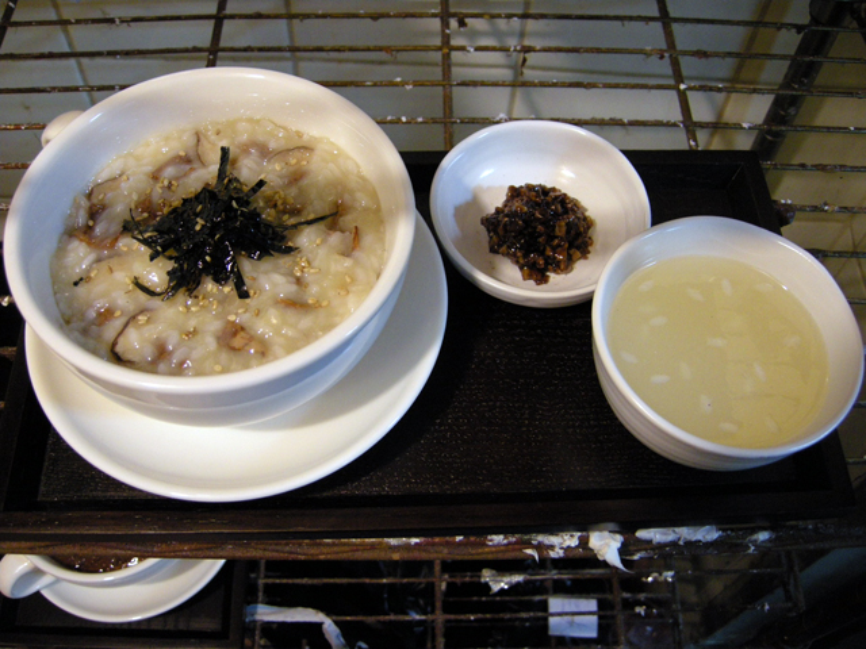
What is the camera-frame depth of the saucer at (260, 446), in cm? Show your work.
Opposite edges: (43, 413), (448, 299)
Actual span parallel to the image plane ≈ 18.0 cm
Apparent span = √((448 − 43)² + (413 − 299)²) = 421 px
Focal length ≈ 880 px
Distance from the camera = focal length × actual span / apparent span = 880 × 18.0 / 421 = 37.6 cm
